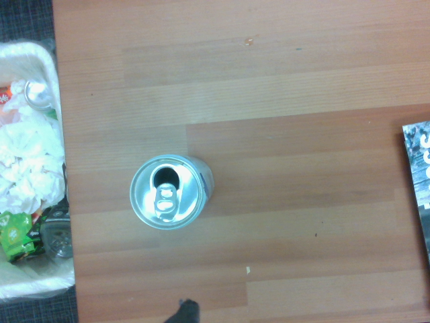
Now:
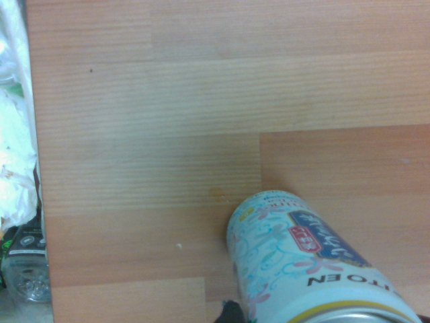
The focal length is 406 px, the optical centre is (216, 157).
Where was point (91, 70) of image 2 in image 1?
[92, 94]
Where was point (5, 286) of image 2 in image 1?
[42, 246]
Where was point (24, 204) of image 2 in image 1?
[56, 188]
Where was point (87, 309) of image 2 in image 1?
[91, 227]
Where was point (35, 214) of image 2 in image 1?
[63, 196]
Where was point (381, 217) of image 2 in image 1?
[257, 170]
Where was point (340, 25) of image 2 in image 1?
[226, 64]
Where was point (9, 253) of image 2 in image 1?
[45, 221]
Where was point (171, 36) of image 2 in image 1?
[134, 74]
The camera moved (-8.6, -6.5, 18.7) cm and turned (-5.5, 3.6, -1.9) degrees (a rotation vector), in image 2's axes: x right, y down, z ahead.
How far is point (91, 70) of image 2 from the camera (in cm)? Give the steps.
Match in image 1: (92, 94)
Lens distortion: small
Corrected for the turn = (92, 94) rotated by (5.5, -3.6, 1.9) degrees = (64, 47)
Shift in x = 64 - 91 = -27 px
Pixels from centre = 64 - 216 = -152 px
Depth = (focal length · move right - pixels from centre · move ahead) / shift = (406 · (-8.6) - (-152) · 18.7) / (-27) = (-3491.6 - (-2842.4)) / (-27) = -649.2 / (-27) = 24.0 cm
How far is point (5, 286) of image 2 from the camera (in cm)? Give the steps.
Match in image 1: (42, 246)
Lens distortion: small
Corrected for the turn = (42, 246) rotated by (5.5, -3.6, 1.9) degrees = (12, 202)
Shift in y = 202 - 286 = -84 px
Pixels from centre = 202 - 157 = 45 px
Depth = (focal length · move down - pixels from centre · move ahead) / shift = (406 · (-6.5) - 45 · 18.7) / (-84) = (-2639 - 841.5) / (-84) = -3480.5 / (-84) = 41.4 cm
